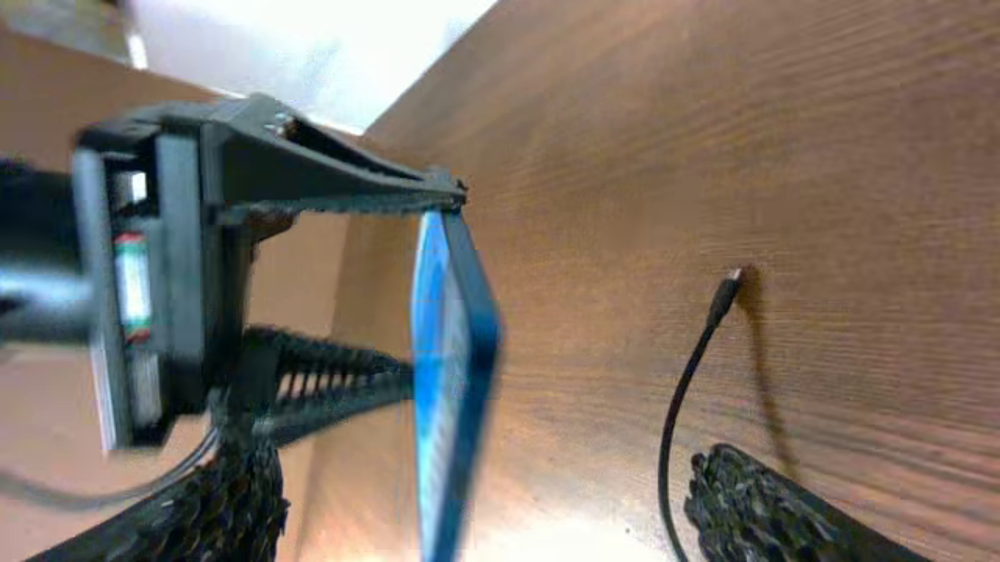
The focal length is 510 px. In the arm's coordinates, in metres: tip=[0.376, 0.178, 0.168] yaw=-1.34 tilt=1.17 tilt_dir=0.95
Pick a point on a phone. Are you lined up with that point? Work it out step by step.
Phone: at (453, 375)
Going straight down, the gripper lands at: (901, 462)
Error right in the image ≈ -0.014 m
Error up in the image ≈ 0.018 m
Image right, in the arm's axes = (cos(yaw), sin(yaw)) = (cos(-1.34), sin(-1.34)) = (0.229, -0.973)
Image up, in the arm's axes = (-sin(yaw), cos(yaw)) = (0.973, 0.229)
Move = error right * image right + error up * image up = -0.014 * (0.229, -0.973) + 0.018 * (0.973, 0.229) = (0.014, 0.018) m
New position = tip + move = (0.376, 0.178) + (0.014, 0.018) = (0.390, 0.196) m
Distance to move = sqrt(0.014^2 + 0.018^2) = 0.023 m
Lined up (within 0.02 m)? 0.023 >= 0.02, so no
